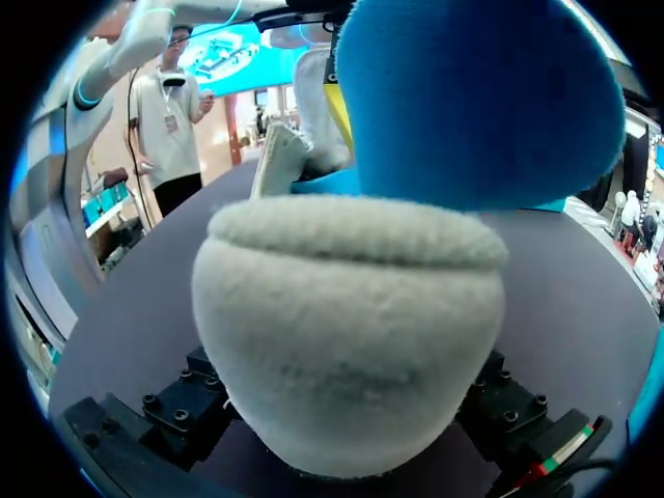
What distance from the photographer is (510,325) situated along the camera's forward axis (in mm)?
134

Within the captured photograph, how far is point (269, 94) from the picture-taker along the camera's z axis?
131.90 inches

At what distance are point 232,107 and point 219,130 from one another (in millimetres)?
616

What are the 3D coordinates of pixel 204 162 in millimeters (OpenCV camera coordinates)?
(-2437, -1601, 2944)

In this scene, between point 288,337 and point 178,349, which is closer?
point 288,337

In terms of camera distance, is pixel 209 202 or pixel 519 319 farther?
pixel 209 202

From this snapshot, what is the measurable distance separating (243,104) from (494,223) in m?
4.957

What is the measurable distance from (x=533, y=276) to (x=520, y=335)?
9.6cm

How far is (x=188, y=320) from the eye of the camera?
149 mm

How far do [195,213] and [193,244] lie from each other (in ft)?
0.476

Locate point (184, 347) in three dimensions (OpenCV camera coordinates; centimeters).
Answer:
(-12.8, 7.3, 12.6)

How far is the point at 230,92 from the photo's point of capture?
94.1 centimetres

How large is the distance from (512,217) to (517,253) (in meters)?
0.127

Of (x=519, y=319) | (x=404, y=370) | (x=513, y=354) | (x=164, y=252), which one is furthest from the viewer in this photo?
(x=164, y=252)

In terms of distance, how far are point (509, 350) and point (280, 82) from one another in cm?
155.6

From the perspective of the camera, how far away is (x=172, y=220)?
0.340 m

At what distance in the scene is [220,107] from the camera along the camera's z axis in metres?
3.006

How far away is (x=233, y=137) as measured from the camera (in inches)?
142.41

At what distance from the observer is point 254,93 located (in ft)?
11.153

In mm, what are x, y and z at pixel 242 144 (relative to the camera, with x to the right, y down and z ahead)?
(-2188, -2323, 3799)

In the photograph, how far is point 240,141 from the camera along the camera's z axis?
374.5 cm

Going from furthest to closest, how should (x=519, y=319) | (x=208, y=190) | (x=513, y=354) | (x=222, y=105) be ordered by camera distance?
(x=222, y=105), (x=208, y=190), (x=519, y=319), (x=513, y=354)

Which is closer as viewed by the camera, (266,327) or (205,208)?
(266,327)
